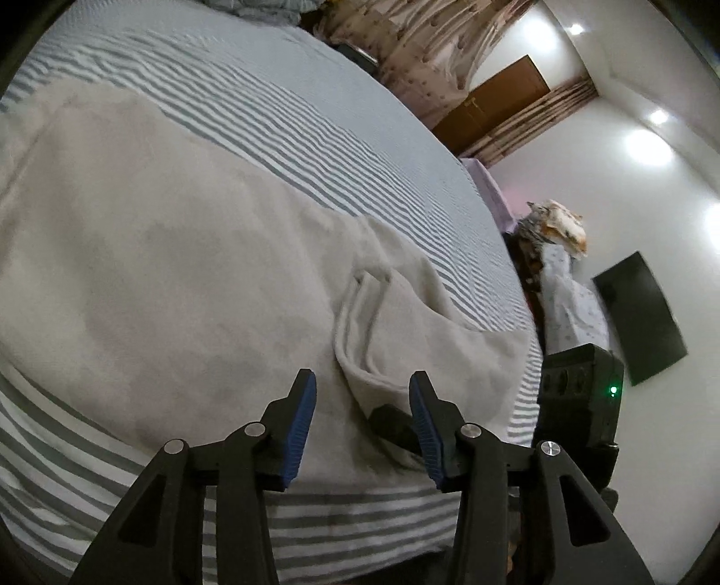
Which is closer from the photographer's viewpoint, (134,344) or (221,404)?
(134,344)

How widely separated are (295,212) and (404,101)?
3451 millimetres

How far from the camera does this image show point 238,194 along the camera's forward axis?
7.41 inches

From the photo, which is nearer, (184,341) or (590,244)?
(184,341)

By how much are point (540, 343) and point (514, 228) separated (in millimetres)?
968

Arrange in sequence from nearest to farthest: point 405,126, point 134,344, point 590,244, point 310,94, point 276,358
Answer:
point 134,344 < point 276,358 < point 310,94 < point 405,126 < point 590,244

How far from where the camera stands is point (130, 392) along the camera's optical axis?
0.299 feet

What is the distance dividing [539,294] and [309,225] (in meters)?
1.94

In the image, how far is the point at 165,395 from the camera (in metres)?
0.10

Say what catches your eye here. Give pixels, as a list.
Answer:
- dark flat screen (639, 315)

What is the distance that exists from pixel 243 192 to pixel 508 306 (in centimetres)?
66.9

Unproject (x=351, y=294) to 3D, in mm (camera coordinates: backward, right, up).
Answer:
(-230, -7, -2)

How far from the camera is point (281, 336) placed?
17.0cm

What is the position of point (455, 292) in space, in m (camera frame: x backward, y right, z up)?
(-0.401, 0.144, 0.001)

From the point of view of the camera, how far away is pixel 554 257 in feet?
5.47

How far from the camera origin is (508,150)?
117.35 inches

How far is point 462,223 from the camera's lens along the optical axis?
25.48 inches

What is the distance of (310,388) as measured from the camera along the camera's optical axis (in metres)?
0.10
